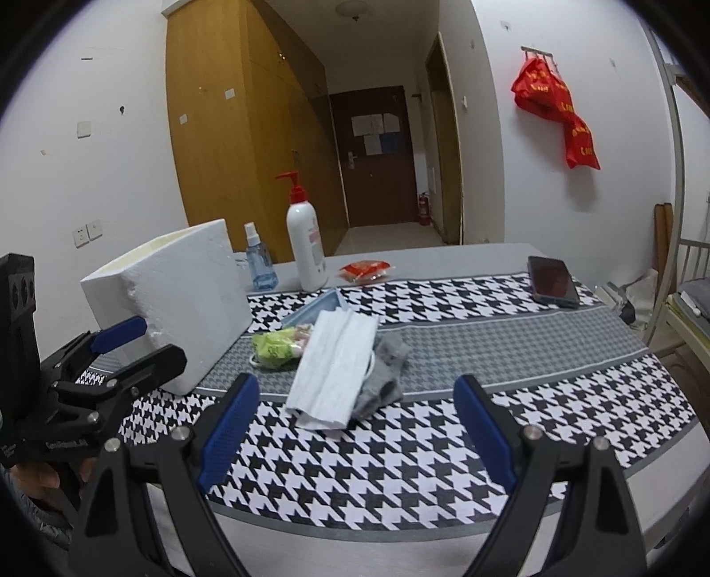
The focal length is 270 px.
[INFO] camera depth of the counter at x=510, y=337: 27 cm
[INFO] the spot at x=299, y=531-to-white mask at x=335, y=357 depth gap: 12 cm
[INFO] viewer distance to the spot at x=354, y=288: 44 cm
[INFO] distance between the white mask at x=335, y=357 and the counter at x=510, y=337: 20 cm
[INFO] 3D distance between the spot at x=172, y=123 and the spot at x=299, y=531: 198 cm
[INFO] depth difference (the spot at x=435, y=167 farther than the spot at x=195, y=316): 242 cm
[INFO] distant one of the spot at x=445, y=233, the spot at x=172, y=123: The spot at x=445, y=233
